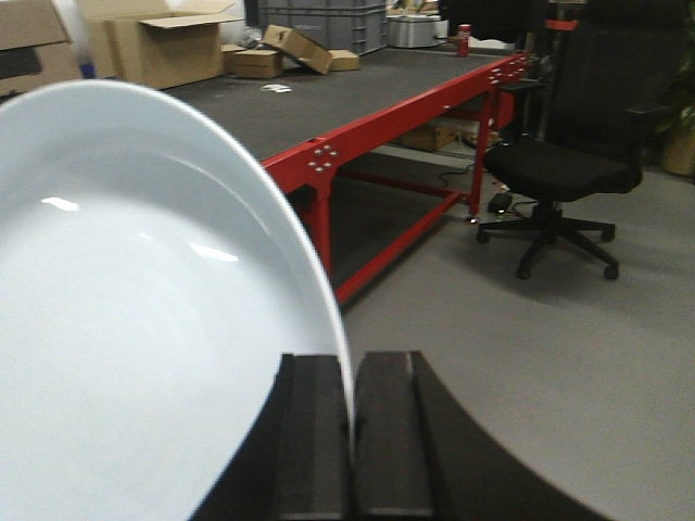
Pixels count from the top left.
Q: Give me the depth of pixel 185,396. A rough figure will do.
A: 16cm.
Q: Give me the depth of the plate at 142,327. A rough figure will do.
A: 17cm.
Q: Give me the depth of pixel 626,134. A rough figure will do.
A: 216cm.
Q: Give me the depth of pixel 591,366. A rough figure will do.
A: 173cm.
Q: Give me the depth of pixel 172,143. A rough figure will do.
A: 16cm.
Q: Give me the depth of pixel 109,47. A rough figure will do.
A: 192cm.
